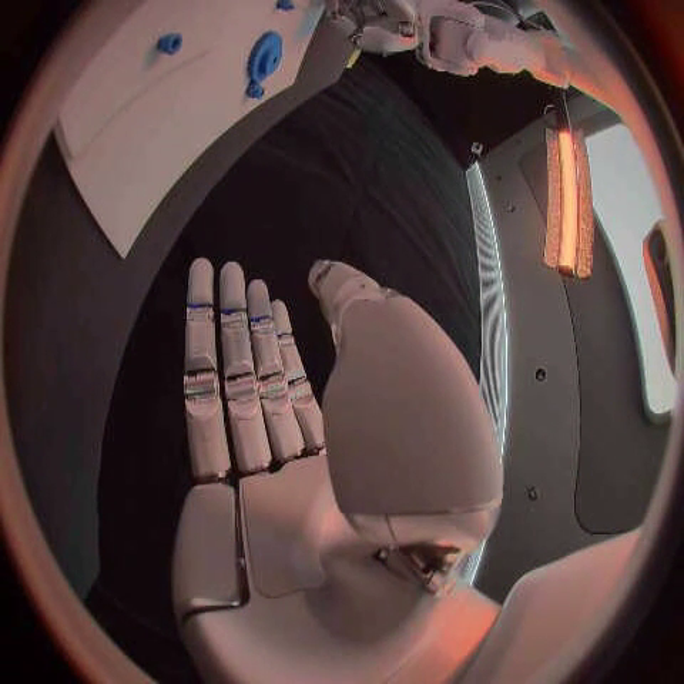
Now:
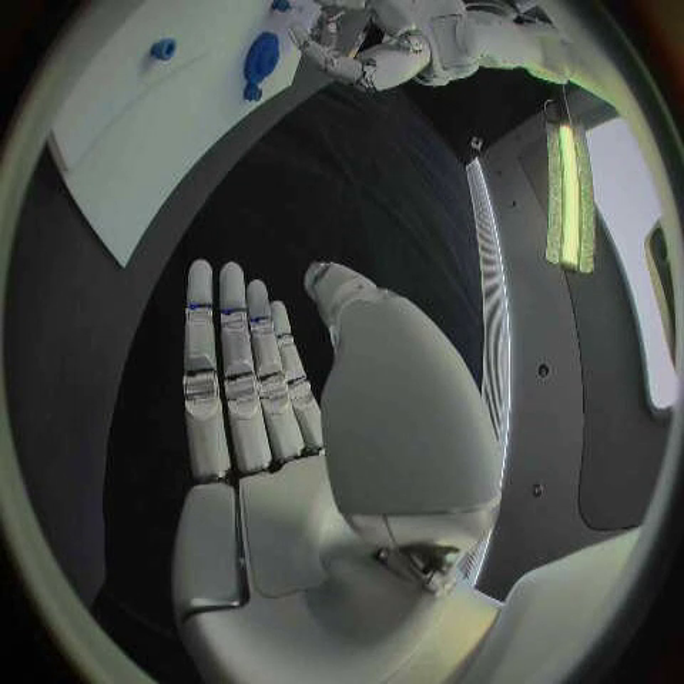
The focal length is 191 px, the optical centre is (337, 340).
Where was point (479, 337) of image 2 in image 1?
[476, 339]
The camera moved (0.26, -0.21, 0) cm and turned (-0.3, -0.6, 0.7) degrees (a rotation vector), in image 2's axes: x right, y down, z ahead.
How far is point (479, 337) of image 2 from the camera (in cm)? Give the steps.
Match in image 1: (476, 339)
Lens distortion: too large to triangulate
Depth by eye: about 133.8 cm
